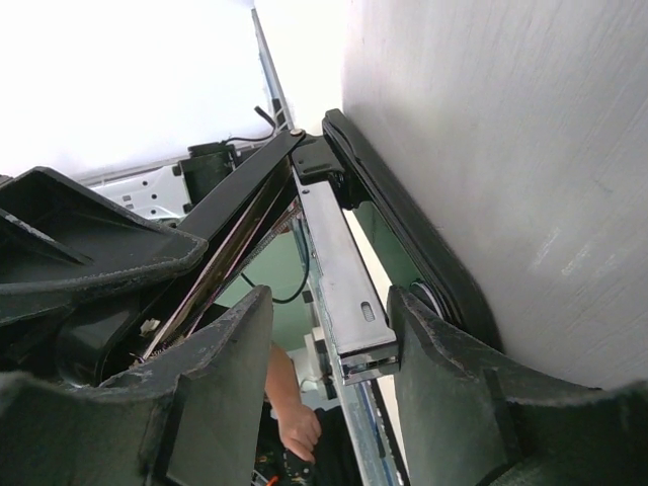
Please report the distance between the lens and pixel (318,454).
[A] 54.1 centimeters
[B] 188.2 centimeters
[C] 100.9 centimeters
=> [C] 100.9 centimeters
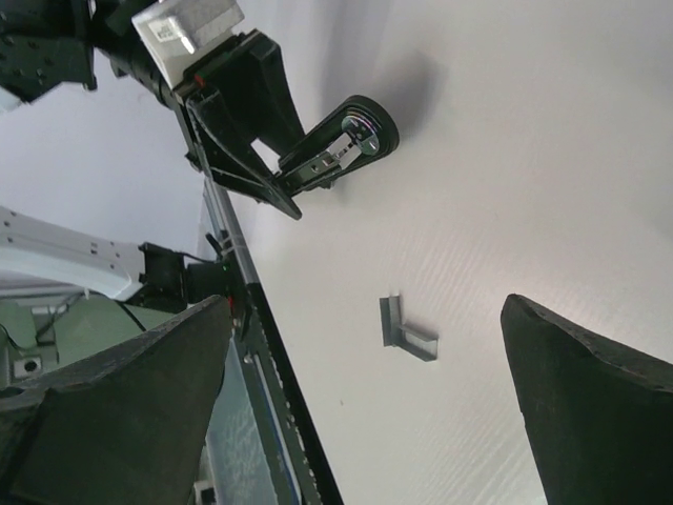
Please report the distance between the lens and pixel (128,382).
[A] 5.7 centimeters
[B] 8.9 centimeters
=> [B] 8.9 centimeters
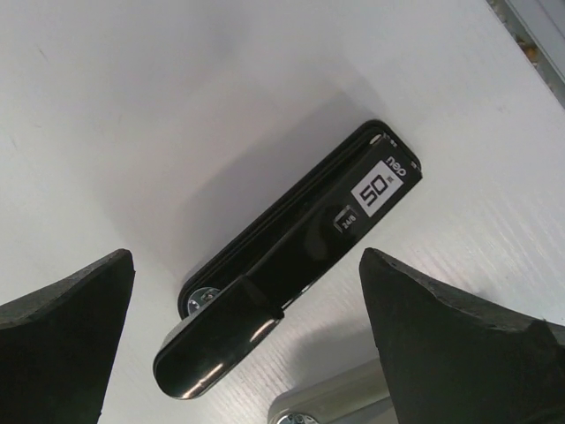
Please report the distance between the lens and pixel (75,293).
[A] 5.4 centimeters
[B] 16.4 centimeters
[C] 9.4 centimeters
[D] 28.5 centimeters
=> [C] 9.4 centimeters
